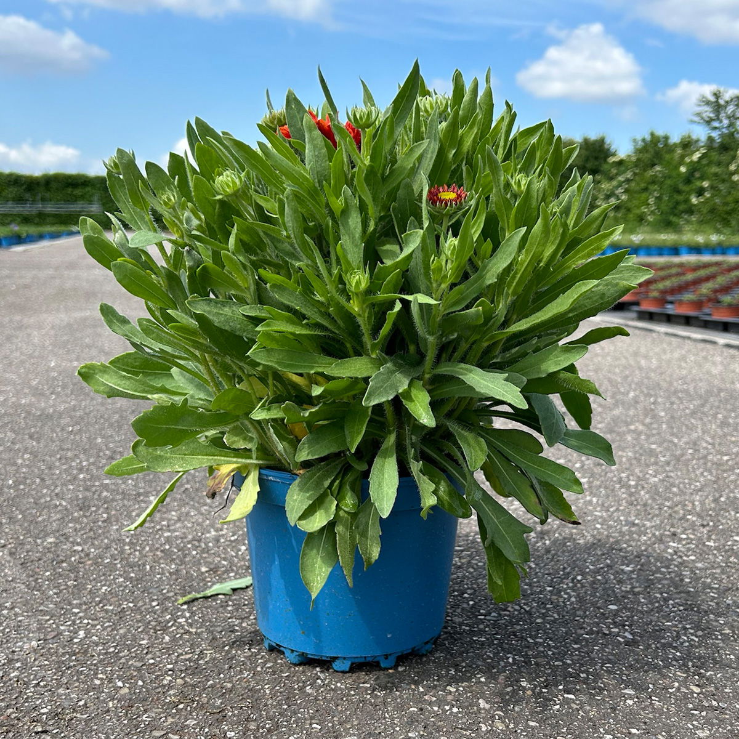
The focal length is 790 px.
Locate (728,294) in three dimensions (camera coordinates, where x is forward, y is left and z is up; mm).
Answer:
(8602, -3924, 825)

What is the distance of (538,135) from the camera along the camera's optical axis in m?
1.77

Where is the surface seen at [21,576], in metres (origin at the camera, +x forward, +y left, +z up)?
(2.56, 1.13, -0.67)

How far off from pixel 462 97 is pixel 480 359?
65 cm

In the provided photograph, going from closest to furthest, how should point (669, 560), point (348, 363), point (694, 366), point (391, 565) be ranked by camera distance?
point (348, 363)
point (391, 565)
point (669, 560)
point (694, 366)

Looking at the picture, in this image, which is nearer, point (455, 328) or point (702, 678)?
point (455, 328)

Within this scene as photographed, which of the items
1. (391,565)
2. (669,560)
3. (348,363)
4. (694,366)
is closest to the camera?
(348,363)

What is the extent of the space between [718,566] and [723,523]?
44 centimetres

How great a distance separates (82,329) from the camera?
783cm

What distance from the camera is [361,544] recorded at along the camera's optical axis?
1.65 meters

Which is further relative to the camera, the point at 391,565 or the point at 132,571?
the point at 132,571

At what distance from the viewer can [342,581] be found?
1783 mm

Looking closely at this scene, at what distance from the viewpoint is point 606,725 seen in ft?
5.65

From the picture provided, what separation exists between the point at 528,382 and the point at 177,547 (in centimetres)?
163

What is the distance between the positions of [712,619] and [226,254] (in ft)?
5.65

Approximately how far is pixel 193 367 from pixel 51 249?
19340 millimetres

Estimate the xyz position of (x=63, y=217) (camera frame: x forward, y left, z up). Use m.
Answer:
(31.73, 12.36, 6.15)

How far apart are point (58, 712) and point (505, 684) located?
1.03 metres

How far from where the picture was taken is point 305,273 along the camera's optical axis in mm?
1588

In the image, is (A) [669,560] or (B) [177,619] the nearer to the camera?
(B) [177,619]

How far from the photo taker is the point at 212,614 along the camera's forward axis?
7.49 ft

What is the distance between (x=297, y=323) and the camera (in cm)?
158

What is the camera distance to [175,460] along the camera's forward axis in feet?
5.77
